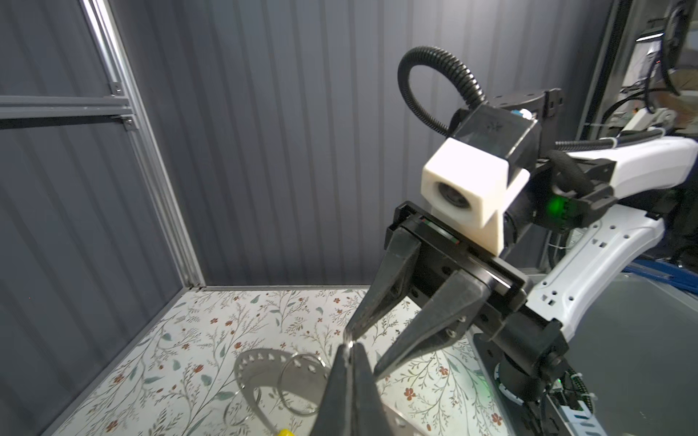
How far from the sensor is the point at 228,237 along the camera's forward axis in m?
0.69

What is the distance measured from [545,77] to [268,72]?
57.9cm

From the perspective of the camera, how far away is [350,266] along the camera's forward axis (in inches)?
27.75

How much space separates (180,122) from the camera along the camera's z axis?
1.902ft

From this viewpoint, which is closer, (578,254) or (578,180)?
(578,180)

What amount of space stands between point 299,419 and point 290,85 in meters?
0.59

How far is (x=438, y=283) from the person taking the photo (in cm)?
18.0

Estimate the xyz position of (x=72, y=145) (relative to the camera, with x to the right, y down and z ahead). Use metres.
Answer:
(-0.518, -0.127, 0.456)

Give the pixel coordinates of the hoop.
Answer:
[279, 382]

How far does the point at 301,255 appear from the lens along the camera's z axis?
70.1 centimetres

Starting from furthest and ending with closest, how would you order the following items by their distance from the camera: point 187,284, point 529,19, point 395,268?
point 187,284 → point 529,19 → point 395,268

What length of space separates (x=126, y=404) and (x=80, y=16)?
26.68 inches

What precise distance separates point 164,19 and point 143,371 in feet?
2.17

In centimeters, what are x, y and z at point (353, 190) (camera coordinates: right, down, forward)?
(1.0, -6.5, 61.7)

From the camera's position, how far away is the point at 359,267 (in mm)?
704

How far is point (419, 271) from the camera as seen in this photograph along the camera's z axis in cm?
19.1

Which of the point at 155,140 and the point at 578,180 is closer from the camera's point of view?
the point at 578,180

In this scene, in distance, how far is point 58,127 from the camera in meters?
0.44
